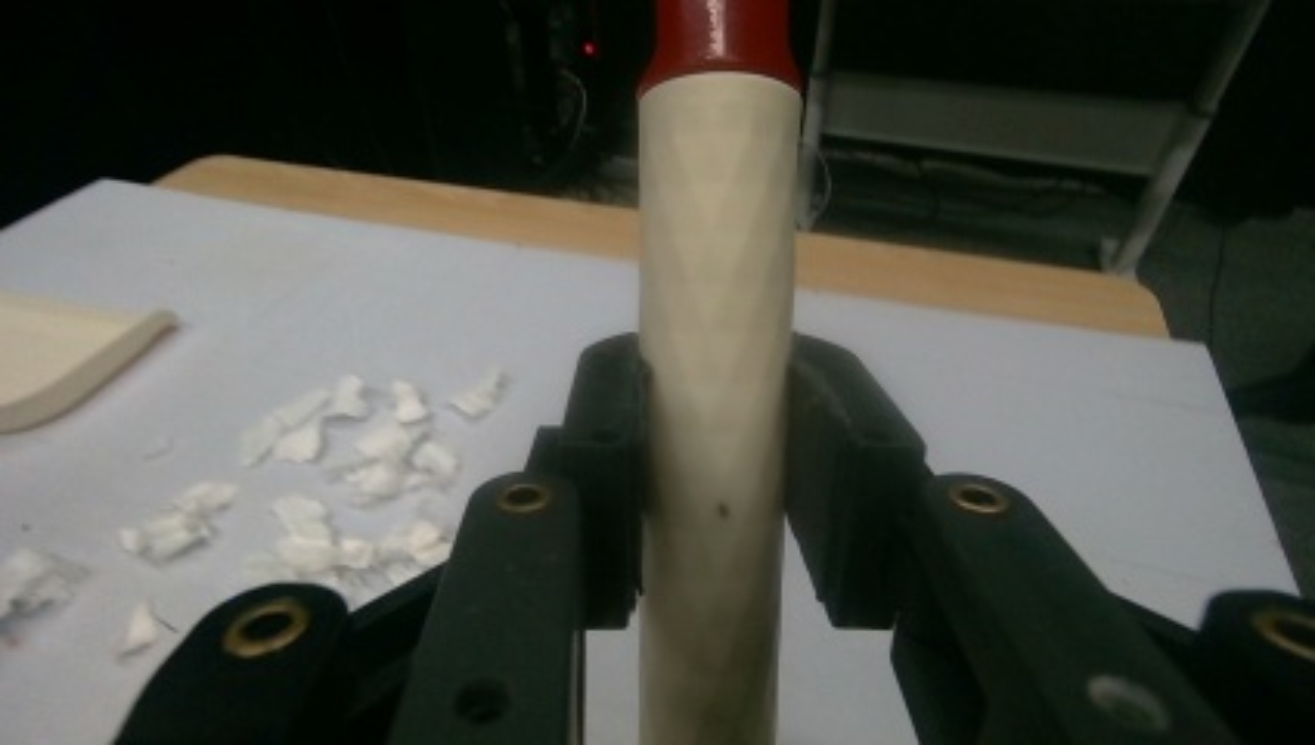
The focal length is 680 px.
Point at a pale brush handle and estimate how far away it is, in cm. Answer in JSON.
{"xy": [717, 389], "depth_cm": 8.9}
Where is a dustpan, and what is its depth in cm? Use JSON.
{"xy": [69, 358], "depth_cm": 38.5}
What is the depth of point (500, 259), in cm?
44.5
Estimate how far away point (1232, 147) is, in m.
1.436
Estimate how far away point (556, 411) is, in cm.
33.8
